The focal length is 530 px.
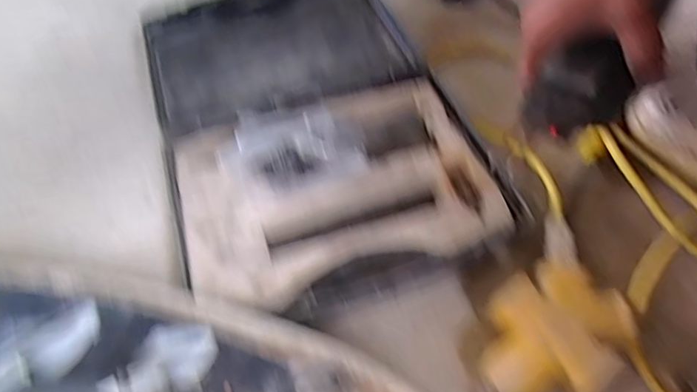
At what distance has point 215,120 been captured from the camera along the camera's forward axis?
1.717 feet

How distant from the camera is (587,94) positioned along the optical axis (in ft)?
1.204

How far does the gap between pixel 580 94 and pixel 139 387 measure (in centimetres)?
36.8

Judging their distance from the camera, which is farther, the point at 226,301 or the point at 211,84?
the point at 211,84

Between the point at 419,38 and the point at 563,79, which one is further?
the point at 419,38

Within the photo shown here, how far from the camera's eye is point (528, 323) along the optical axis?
0.396 m

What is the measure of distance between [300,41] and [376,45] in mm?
96

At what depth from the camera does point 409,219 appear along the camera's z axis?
459 mm

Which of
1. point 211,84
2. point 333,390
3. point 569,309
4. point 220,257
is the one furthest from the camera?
point 211,84

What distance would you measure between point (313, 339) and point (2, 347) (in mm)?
247

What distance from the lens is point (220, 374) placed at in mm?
380

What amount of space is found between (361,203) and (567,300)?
0.607ft

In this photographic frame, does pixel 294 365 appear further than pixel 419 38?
No

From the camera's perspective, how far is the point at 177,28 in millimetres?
625

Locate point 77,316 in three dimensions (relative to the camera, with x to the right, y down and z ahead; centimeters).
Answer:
(-21.3, 9.5, 40.9)

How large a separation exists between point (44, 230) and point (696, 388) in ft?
1.803

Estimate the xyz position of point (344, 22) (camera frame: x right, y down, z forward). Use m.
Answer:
(-0.006, -0.223, 0.672)

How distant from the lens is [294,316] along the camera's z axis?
420 mm

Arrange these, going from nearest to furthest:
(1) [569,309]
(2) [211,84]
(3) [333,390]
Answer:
1. (3) [333,390]
2. (1) [569,309]
3. (2) [211,84]

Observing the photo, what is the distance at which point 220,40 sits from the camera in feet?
2.085

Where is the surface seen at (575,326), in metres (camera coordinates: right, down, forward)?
(0.160, 0.092, 0.394)

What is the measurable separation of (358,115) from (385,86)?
4.5cm

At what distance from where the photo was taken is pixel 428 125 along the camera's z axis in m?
0.531
